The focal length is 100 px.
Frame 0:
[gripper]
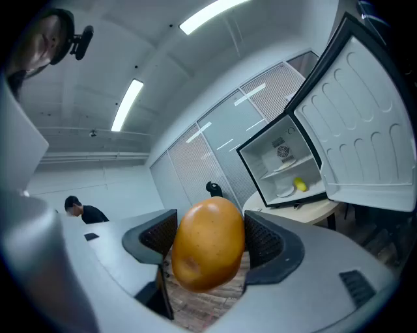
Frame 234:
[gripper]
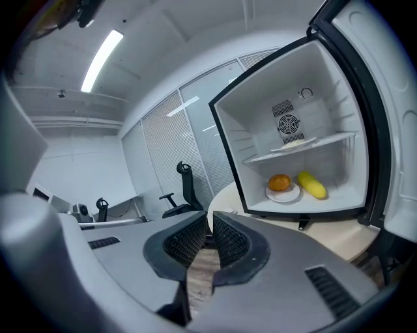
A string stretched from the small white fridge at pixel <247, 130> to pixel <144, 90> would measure 2.6 meters.
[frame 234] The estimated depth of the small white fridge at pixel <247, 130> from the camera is 0.4 meters.
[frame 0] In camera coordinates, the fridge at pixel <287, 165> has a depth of 0.5 meters.
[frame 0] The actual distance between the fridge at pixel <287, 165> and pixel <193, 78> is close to 2.7 meters.
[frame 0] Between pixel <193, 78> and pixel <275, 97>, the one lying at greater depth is pixel <193, 78>.
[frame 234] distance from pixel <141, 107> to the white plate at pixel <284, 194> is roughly 2.7 meters
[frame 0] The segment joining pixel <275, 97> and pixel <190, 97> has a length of 1.8 meters.
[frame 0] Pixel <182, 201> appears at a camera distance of 2.3 meters.
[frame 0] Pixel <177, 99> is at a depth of 2.3 meters.
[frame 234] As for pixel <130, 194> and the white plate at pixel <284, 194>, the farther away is pixel <130, 194>.
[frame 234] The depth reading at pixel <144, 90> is 1.7 meters.
